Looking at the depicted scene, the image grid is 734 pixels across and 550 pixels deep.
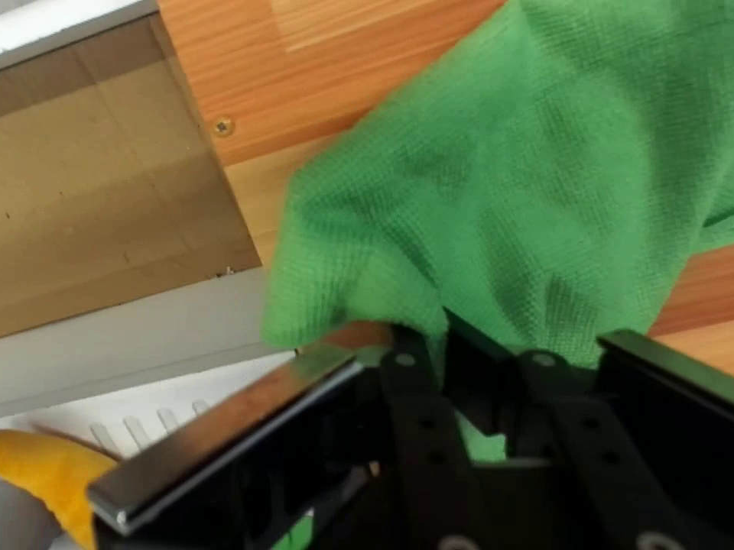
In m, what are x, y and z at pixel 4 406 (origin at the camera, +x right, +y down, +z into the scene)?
(-0.197, 0.072, 0.294)

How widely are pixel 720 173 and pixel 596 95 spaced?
4.8 centimetres

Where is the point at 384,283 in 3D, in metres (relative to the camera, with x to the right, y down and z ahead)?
(0.005, 0.002, 0.155)

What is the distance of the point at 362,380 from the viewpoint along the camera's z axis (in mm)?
124

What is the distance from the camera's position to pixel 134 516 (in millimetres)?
79

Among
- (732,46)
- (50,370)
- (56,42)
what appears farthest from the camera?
(50,370)

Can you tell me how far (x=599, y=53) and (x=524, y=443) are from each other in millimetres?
138

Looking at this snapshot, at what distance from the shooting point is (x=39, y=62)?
271mm

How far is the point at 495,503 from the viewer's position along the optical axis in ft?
0.286

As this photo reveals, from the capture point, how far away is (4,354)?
34.8 cm

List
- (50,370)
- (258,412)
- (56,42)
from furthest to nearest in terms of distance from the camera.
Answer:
(50,370) > (56,42) > (258,412)

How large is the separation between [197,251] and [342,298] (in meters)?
0.200

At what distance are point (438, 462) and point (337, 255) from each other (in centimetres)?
8.0

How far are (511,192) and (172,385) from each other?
18.3 cm

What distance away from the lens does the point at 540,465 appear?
94 mm

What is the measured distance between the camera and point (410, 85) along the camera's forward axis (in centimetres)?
17.7

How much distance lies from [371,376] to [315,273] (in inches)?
1.68

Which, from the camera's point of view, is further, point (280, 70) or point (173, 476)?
point (280, 70)

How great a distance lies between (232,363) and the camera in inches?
10.43

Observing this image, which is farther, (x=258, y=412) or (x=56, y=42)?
(x=56, y=42)

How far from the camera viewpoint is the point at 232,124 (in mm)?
196

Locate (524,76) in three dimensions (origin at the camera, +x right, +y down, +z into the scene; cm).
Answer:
(5.0, -6.4, 18.4)
